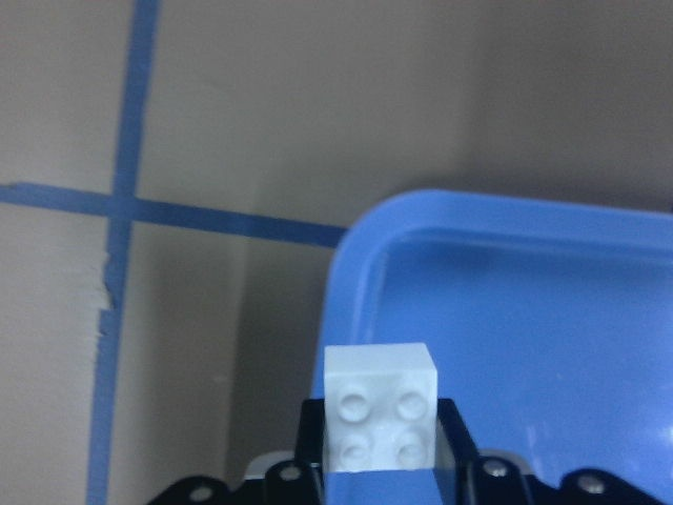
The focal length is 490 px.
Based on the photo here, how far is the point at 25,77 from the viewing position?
7.62 inches

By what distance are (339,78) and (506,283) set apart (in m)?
0.116

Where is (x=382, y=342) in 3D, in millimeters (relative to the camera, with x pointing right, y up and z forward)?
(20, -41, 225)

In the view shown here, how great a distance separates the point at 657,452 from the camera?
0.807 ft

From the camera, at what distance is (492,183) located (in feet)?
0.699

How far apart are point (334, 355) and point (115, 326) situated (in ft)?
0.397

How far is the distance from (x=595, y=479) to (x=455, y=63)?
0.160 metres

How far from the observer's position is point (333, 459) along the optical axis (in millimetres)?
139

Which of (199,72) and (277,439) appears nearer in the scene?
(199,72)

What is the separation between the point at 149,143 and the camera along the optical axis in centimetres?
20.2

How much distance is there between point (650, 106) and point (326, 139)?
0.461 ft

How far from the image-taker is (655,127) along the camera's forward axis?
0.212 meters

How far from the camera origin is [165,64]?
0.642ft

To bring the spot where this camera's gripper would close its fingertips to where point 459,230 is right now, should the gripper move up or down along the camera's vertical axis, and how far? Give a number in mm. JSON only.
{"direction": "up", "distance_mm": 67}

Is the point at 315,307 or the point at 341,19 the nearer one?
the point at 341,19

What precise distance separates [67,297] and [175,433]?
0.262ft

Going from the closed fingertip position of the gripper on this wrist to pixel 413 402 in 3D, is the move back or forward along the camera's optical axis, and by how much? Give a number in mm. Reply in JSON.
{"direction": "back", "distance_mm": 20}

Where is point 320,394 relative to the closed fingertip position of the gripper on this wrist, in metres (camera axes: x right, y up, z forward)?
(-0.020, 0.000, 0.042)

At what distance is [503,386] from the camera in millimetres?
233

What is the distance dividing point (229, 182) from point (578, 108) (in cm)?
15.2

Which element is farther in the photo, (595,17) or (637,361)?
(637,361)

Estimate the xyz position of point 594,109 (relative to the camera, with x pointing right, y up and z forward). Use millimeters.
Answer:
(109, 62, 209)

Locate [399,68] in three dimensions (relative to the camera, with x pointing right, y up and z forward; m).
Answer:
(0.025, 0.076, 0.201)

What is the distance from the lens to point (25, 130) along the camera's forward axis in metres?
0.198

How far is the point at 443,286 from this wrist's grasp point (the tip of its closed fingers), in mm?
82
